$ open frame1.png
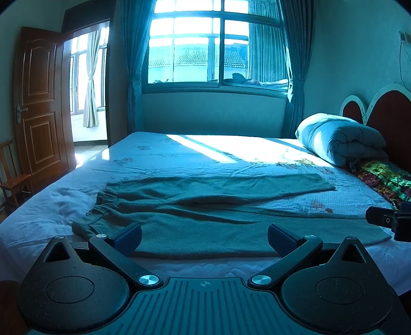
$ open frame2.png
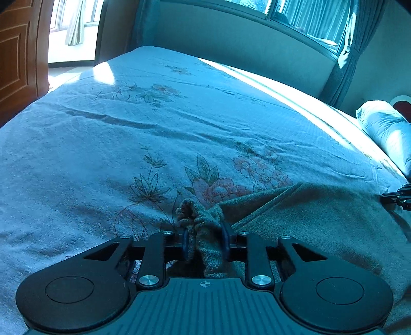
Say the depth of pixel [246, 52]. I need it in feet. It's roughly 3.9 feet from the lens.
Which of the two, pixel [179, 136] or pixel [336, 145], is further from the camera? Pixel [336, 145] is further away.
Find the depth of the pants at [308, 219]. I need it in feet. That's 0.6 feet.
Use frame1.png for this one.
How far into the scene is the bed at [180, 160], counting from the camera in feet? Approximately 3.1 feet.
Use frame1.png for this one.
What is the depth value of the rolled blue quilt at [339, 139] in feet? 3.0 feet or so.
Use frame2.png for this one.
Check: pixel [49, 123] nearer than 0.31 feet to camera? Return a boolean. false
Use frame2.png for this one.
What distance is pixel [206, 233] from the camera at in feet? Depth: 0.4 feet.
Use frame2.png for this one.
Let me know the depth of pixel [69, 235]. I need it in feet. 0.4 feet from the camera.
